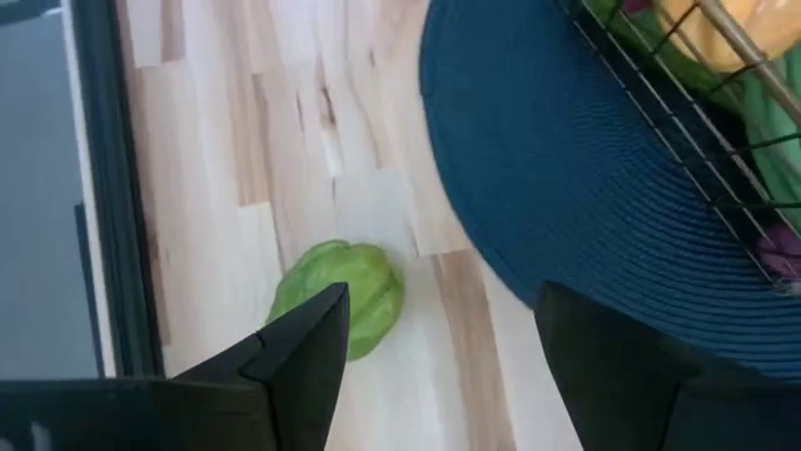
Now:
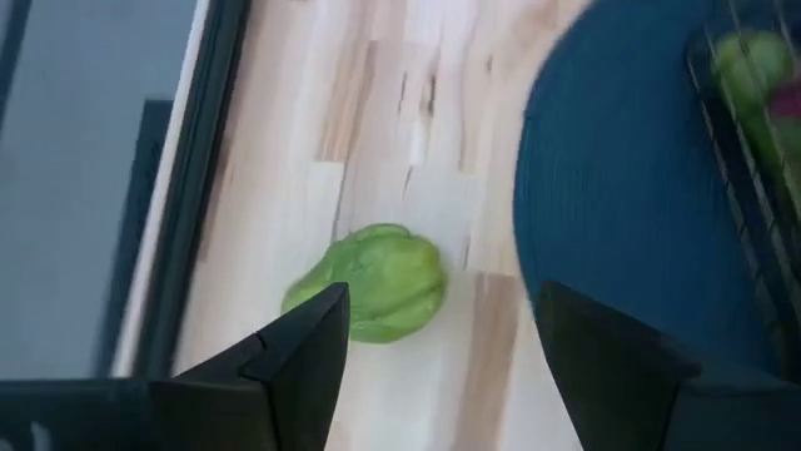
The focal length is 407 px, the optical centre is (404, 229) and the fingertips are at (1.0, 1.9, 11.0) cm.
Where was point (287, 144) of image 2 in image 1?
[208, 202]
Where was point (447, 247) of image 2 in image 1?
[392, 242]
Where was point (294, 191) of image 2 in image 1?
[230, 242]
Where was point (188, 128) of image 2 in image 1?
[105, 229]
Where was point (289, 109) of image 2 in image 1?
[199, 168]
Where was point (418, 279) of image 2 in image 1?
[368, 285]
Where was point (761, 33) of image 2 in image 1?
out of view
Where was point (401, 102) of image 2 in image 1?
[302, 122]
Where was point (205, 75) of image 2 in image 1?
[105, 176]
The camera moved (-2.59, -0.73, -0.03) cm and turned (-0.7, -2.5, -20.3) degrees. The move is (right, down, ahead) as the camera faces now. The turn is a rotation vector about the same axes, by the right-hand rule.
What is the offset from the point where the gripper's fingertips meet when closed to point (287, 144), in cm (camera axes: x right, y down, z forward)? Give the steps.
Match in image 1: (208, 202)
Lens distortion: small
Corrected for the turn = (208, 202) rotated by (0.7, 2.5, 20.3) degrees = (251, 136)
Parallax in x = 251 − 287 = -36 px
Pixels from centre = 251 − 404 = -153 px
Depth = (focal length × move right − pixels from centre × move ahead) / parallax = (407 × (-2.59) − (-153) × (-0.03)) / (-36) = (-1054.13 − 4.59) / (-36) = -1058.72 / (-36) = 29.4 cm
Right of the camera = (x − centre x) × depth / focal length = (287 − 404) × 29.4 / 407 = -8.5 cm
Down from the camera = (y − centre y) × depth / focal length = (144 − 229) × 29.4 / 407 = -6.1 cm
Offset = (right, down, depth) − fingertips = (-8.5, -6.1, 29.4) − (1.0, 1.9, 11.0) = (-9.5, -8.0, 18.4) cm
Between the fingers? no
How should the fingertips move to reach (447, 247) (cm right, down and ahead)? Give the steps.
Match in image 1: (392, 242)
Lens distortion: small
Corrected for the turn = (392, 242) rotated by (0.7, 2.5, 20.3) degrees = (407, 235)
Parallax in x = 407 − 447 = -40 px
Pixels from centre = 407 − 404 = 3 px
Depth = (focal length × move right − pixels from centre × move ahead) / parallax = (407 × (-2.59) − 3 × (-0.03)) / (-40) = (-1054.13 − (-0.09)) / (-40) = -1054.04 / (-40) = 26.4 cm
Right of the camera = (x − centre x) × depth / focal length = (447 − 404) × 26.4 / 407 = 2.8 cm
Down from the camera = (y − centre y) × depth / focal length = (247 − 229) × 26.4 / 407 = 1.2 cm
Offset = (right, down, depth) − fingertips = (2.8, 1.2, 26.4) − (1.0, 1.9, 11.0) = (1.8, -0.7, 15.4) cm
Between the fingers? no
